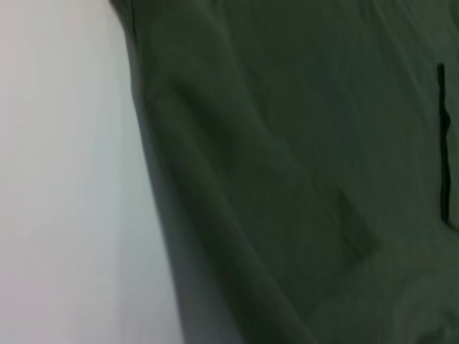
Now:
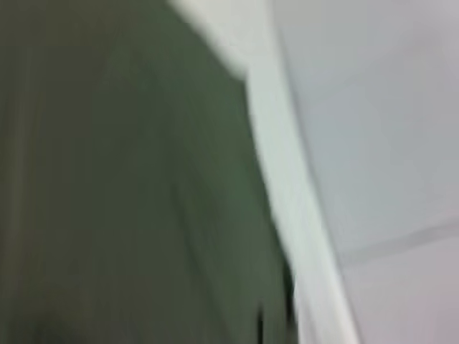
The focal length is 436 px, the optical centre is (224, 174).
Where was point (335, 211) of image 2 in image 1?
out of view
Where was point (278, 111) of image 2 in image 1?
out of view
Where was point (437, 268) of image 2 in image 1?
out of view
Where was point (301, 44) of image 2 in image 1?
out of view
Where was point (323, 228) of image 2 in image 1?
out of view
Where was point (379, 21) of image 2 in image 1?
out of view
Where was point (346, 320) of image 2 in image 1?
out of view
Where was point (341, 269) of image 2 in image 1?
out of view
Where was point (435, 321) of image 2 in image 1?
out of view
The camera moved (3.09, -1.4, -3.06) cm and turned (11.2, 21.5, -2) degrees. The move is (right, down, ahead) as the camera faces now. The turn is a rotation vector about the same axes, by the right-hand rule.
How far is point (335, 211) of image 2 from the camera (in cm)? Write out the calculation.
Same point in image 1: out of view, so can't triangulate
Depth by eye ≈ 94.9 cm
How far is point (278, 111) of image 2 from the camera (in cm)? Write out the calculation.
Same point in image 1: out of view, so can't triangulate
Depth by eye ≈ 86.4 cm
